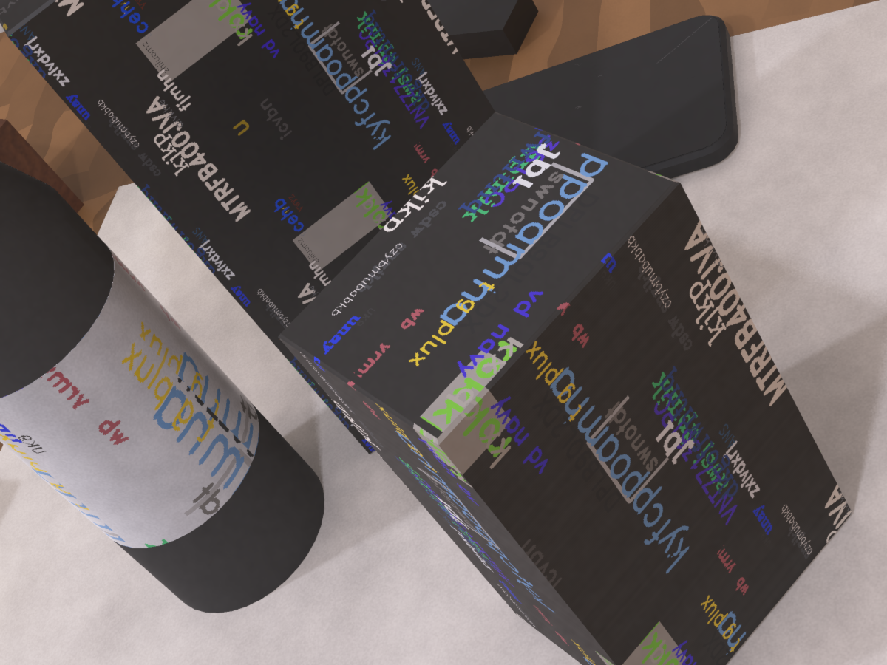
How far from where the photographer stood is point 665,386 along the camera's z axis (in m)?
0.334

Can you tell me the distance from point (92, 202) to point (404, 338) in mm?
396

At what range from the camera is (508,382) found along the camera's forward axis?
30.4 cm

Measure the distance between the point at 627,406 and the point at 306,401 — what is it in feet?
0.713

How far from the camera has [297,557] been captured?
478mm

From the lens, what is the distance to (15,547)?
0.552 m

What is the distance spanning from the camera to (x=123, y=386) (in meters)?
0.418

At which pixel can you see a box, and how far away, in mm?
(578,400), 319 mm

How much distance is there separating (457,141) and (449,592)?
0.132 metres

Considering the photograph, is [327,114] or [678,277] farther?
[327,114]

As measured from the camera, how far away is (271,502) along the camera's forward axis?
46.6cm

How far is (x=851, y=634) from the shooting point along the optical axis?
0.376 meters

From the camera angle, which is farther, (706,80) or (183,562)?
(706,80)

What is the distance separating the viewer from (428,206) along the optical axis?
34.7 centimetres

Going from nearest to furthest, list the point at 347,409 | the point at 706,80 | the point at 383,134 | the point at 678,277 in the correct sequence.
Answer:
the point at 678,277
the point at 347,409
the point at 383,134
the point at 706,80

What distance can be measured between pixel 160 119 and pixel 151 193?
0.072ft

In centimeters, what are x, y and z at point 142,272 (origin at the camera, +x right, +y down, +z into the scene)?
(-12.4, -2.5, 62.7)

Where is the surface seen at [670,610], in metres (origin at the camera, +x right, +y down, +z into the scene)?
(0.054, 0.067, 0.364)
